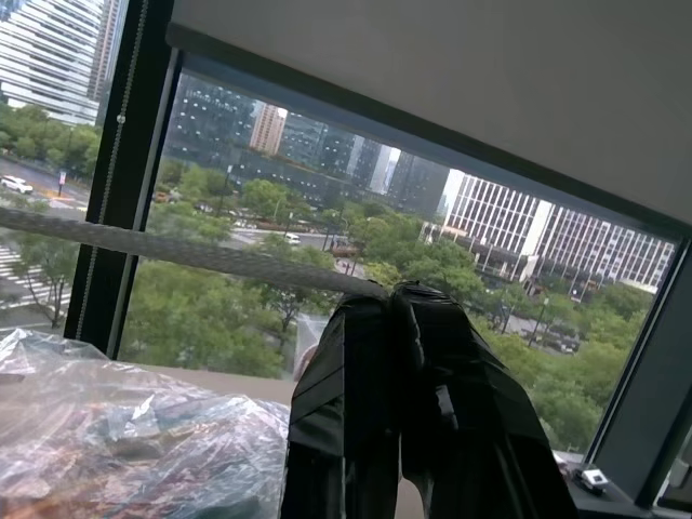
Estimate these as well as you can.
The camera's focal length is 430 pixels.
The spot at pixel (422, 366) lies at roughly 6 centimetres from the camera.
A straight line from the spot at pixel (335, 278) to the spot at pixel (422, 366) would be 3 centimetres long.
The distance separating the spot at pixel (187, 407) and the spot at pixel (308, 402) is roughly 24 centimetres.
